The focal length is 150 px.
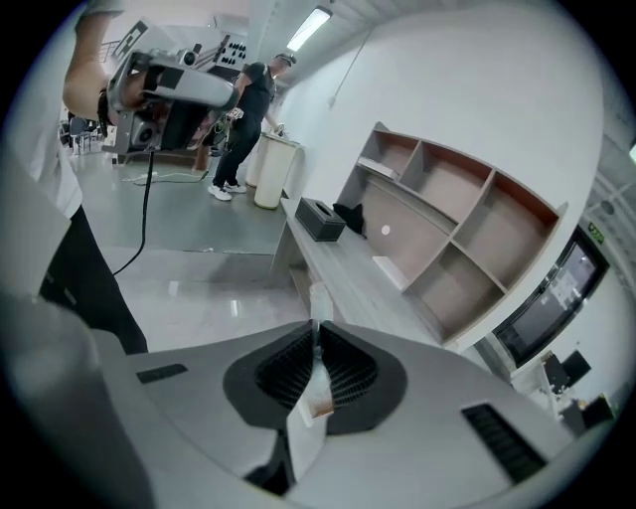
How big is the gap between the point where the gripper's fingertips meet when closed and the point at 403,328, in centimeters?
43.8

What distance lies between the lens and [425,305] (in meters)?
0.550

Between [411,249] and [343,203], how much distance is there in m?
0.498

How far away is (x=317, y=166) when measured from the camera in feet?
4.687

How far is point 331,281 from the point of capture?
1.458 feet

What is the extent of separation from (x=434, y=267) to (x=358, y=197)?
2.003 ft

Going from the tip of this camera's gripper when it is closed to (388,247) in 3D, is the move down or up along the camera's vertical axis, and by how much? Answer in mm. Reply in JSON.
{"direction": "up", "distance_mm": 68}

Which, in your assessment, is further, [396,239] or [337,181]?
[337,181]

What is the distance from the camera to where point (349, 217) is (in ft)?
3.033

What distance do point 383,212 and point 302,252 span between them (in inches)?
20.28

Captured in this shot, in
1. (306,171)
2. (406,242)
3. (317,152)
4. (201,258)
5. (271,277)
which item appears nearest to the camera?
(406,242)

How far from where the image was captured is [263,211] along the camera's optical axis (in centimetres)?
154.5

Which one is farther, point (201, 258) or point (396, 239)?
point (201, 258)

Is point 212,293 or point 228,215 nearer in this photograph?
point 212,293

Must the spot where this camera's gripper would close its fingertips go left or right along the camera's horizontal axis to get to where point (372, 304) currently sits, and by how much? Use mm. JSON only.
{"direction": "right", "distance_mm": 166}

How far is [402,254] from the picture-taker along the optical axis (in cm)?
68.1

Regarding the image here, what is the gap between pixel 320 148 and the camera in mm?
1397

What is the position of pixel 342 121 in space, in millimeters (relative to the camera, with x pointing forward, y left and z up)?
(1110, -197, 1165)

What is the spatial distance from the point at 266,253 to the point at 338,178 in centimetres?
81.5

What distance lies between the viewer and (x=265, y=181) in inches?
58.41

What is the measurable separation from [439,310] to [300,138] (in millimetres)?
2400

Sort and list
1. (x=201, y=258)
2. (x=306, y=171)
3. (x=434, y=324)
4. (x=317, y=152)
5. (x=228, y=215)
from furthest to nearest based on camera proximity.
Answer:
(x=306, y=171) → (x=317, y=152) → (x=228, y=215) → (x=201, y=258) → (x=434, y=324)

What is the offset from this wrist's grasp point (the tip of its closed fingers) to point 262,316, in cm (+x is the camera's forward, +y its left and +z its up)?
(84.4, 39.3, -41.1)

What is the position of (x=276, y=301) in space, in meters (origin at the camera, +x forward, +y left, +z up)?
(1.098, 0.339, -0.402)

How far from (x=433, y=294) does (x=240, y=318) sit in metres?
1.093

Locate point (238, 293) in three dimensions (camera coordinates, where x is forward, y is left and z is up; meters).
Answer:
(0.999, 0.600, -0.324)

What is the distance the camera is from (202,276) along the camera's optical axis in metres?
0.896
